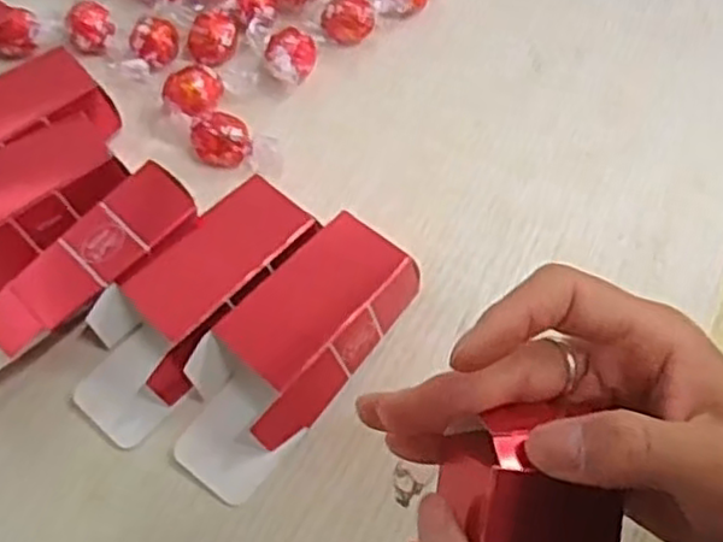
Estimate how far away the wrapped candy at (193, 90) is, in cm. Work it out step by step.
Edges: (162, 89), (224, 89)
Real size ~ 3.5 cm
Size in the image = 224 - 162 = 62 px
Focal length ~ 820 px
Depth = focal length * real size / size in the image = 820 * 3.5 / 62 = 46.3 cm
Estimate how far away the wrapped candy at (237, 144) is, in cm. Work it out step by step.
Edges: (189, 135), (278, 148)
Real size ~ 4.9 cm
Size in the image = sqrt((278 - 189)**2 + (148 - 135)**2) = 90 px
Depth = focal length * real size / size in the image = 820 * 4.9 / 90 = 44.6 cm
